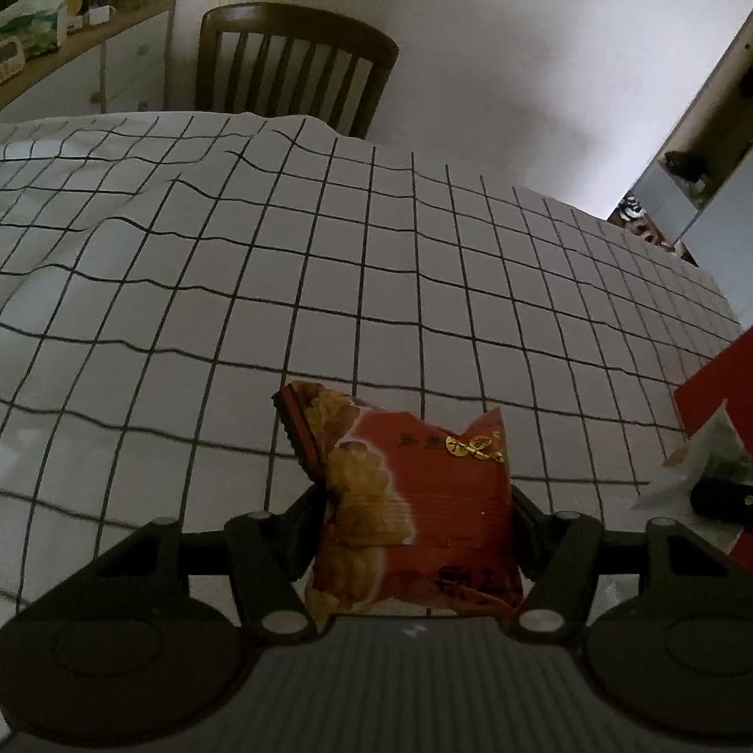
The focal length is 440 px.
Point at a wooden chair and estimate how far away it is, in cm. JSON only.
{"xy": [294, 27], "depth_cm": 64.8}
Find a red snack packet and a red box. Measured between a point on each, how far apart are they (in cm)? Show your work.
Red snack packet: pixel (418, 514), depth ≈ 11.0 cm
Red box: pixel (734, 384), depth ≈ 26.9 cm
Difference in the image plane ≈ 24.6 cm
Depth difference = 26.9 − 11.0 = 15.9 cm
Distance = √(difference in the image plane² + depth difference²) = √(24.6² + 15.9²) = 29.3 cm
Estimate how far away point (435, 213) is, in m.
0.35
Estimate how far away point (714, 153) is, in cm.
206.6
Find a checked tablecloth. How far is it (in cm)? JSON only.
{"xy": [243, 262], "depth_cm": 25.4}
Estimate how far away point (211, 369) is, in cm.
21.0
